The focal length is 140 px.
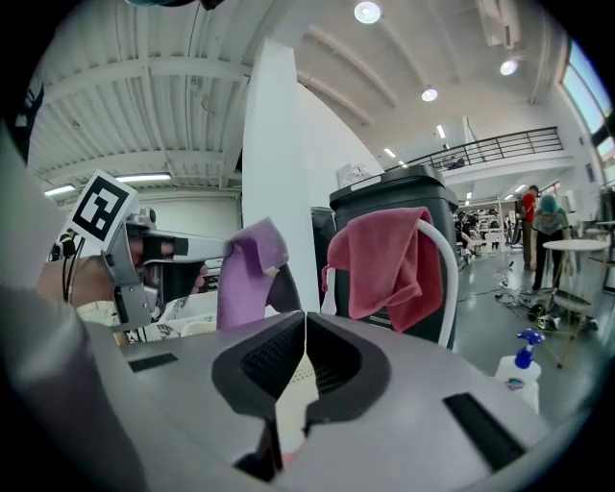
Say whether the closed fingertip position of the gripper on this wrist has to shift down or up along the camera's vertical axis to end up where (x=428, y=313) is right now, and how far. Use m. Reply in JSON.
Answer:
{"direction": "down", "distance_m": 0.053}

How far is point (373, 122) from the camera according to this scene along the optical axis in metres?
4.305

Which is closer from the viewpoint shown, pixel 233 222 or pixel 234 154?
pixel 234 154

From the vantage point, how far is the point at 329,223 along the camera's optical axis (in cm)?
106.0

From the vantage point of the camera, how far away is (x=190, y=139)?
166.0 cm

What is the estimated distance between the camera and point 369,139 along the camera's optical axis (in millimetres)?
4690

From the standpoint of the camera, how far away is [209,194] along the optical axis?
3121mm

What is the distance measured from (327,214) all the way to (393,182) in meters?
0.649

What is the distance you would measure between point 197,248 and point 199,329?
0.658 metres

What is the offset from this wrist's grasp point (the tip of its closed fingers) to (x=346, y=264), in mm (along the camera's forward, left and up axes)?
(117, -66, 19)

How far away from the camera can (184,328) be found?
0.477 m

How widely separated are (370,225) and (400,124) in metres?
6.145

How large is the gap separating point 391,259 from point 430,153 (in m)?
5.924

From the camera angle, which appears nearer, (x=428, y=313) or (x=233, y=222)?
(x=428, y=313)

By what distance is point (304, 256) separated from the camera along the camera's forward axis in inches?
22.77

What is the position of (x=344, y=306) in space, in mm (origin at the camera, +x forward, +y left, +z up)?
(703, -184, -325)

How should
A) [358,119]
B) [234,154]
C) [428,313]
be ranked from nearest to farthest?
[428,313] → [234,154] → [358,119]

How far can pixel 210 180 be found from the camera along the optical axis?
9.573 feet

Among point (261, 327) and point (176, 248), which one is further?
point (176, 248)

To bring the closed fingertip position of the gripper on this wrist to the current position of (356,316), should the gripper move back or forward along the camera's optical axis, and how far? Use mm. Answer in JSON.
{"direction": "forward", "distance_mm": 72}

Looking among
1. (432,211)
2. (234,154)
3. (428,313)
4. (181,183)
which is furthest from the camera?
(181,183)

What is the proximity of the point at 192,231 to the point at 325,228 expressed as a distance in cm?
352.3

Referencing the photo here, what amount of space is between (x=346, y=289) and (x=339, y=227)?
31.7cm

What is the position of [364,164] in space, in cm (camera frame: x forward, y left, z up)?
(244.7, -105.6, 148.5)

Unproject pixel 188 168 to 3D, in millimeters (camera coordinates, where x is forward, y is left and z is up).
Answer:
(2326, 2522, 1570)

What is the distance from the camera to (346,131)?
2.330 meters

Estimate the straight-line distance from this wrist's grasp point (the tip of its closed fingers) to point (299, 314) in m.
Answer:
0.005
